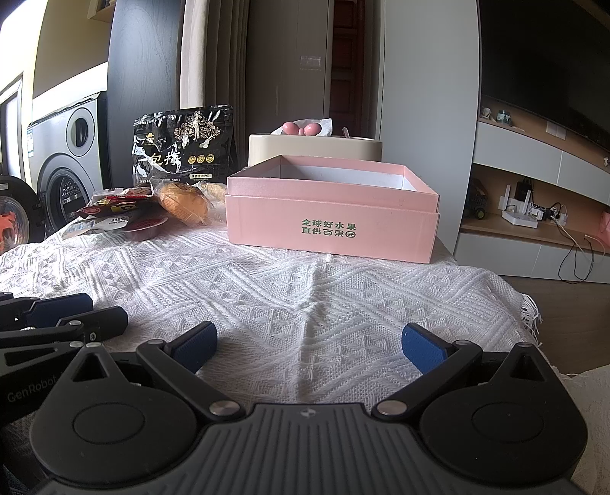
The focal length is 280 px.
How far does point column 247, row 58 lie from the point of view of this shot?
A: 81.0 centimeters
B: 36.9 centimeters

A

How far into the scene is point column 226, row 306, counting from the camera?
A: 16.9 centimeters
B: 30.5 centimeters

A

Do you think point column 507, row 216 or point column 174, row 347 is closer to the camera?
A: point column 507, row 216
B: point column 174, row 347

B

